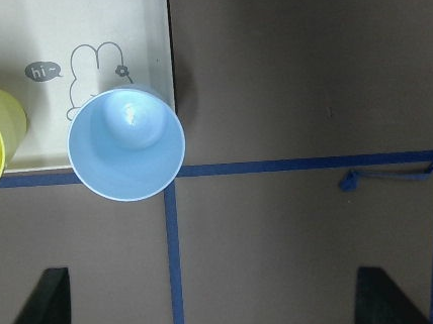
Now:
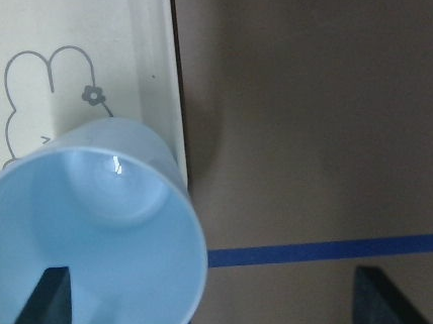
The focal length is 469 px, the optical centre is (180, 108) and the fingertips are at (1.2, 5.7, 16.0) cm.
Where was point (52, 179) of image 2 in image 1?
[98, 118]
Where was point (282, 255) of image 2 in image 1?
[232, 169]
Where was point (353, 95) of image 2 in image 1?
[274, 72]
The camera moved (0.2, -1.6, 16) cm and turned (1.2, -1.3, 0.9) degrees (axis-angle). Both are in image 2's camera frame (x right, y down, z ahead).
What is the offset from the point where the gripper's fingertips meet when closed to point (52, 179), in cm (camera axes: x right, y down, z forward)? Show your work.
Same point in image 1: (98, 118)
Lens distortion: small
With the camera's turn undone = (98, 118) rotated by (-1.2, 1.3, -0.9) degrees = (109, 129)
Parallax in x = 109 - 52 = 57 px
Pixels from centre = 109 - 180 = -71 px
Depth = (focal length * move right - pixels from centre * move ahead) / parallax = (469 * 0.2 - (-71) * 16) / 57 = (93.8 - (-1136)) / 57 = 1229.8 / 57 = 21.6 cm
Right of the camera = (x - centre x) * depth / focal length = (52 - 180) * 21.6 / 469 = -5.9 cm
Down from the camera = (y - centre y) * depth / focal length = (179 - 108) * 21.6 / 469 = 3.3 cm
Offset = (right, down, depth) - fingertips = (-5.9, 3.3, 21.6) - (1.2, 5.7, 16.0) = (-7.1, -2.4, 5.6) cm
Between the fingers? no
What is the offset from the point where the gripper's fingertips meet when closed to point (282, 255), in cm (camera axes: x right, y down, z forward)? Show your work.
Same point in image 1: (232, 169)
Lens distortion: small
With the camera's turn undone = (232, 169) rotated by (-1.2, 1.3, -0.9) degrees = (244, 178)
Parallax in y = 178 - 255 = -77 px
Pixels from centre = 178 - 108 = 70 px
Depth = (focal length * move down - pixels from centre * move ahead) / parallax = (469 * (-1.6) - 70 * 16) / (-77) = (-750.4 - 1120) / (-77) = -1870.4 / (-77) = 24.3 cm
Right of the camera = (x - centre x) * depth / focal length = (282 - 180) * 24.3 / 469 = 5.3 cm
Down from the camera = (y - centre y) * depth / focal length = (255 - 108) * 24.3 / 469 = 7.6 cm
Offset = (right, down, depth) - fingertips = (5.3, 7.6, 24.3) - (1.2, 5.7, 16.0) = (4.1, 1.9, 8.3) cm
Between the fingers? no
